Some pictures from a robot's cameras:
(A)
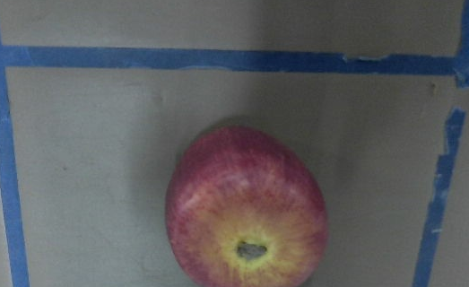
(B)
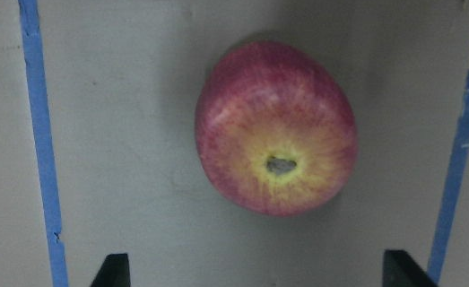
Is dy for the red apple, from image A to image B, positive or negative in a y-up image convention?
positive
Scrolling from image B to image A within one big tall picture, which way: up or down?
up
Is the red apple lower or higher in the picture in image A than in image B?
lower
